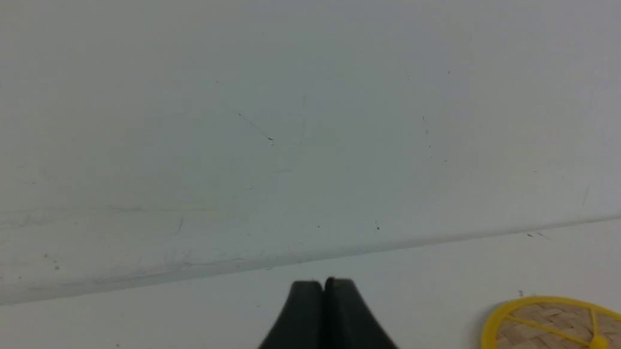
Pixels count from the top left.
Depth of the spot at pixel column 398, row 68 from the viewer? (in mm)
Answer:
I'd say 653 millimetres.
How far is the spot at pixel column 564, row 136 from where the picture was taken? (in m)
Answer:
The camera is 0.772 metres from the spot at pixel column 564, row 136.
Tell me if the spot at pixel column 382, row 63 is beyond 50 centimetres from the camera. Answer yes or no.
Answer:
Yes
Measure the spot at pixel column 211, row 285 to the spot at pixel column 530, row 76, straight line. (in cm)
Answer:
About 49.3 centimetres.
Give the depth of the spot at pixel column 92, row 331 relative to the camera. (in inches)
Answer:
Roughly 24.1 inches from the viewpoint.
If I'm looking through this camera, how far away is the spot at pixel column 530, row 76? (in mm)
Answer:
I'd say 710 millimetres.
